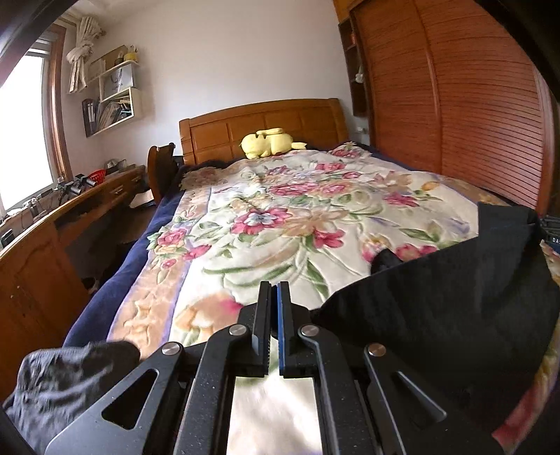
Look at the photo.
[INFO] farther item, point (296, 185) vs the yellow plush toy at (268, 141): yellow plush toy at (268, 141)
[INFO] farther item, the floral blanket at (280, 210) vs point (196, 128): point (196, 128)
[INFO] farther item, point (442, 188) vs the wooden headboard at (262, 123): wooden headboard at (262, 123)
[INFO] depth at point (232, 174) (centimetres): 135
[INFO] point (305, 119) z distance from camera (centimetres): 164
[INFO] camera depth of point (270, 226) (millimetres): 651
